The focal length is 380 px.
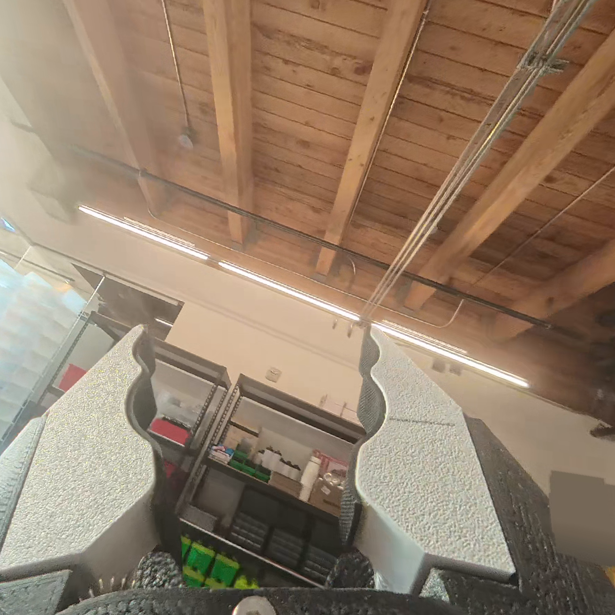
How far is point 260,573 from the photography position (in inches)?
103.74

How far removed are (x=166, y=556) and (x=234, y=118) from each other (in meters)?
2.94

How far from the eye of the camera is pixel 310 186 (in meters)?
3.35

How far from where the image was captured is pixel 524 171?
7.534 feet

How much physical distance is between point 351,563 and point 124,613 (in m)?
0.03

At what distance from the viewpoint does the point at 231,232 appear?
3.81 m

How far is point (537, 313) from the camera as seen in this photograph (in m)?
3.31

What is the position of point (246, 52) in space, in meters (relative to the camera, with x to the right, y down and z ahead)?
(-0.410, -1.523, 2.491)

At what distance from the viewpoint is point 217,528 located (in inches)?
100.13

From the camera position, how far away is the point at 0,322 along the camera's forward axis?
313.6 cm

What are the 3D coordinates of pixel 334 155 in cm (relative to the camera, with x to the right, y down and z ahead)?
(15.2, -109.1, 300.8)

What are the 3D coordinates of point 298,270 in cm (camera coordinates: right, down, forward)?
(-14.5, -35.9, 403.5)

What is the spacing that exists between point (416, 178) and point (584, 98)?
3.560 feet

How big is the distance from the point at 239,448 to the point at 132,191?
10.234 ft

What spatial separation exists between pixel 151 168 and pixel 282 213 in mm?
1326

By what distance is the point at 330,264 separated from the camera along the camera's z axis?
367.0 cm

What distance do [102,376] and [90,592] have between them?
55 millimetres

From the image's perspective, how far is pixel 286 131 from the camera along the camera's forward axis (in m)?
2.97
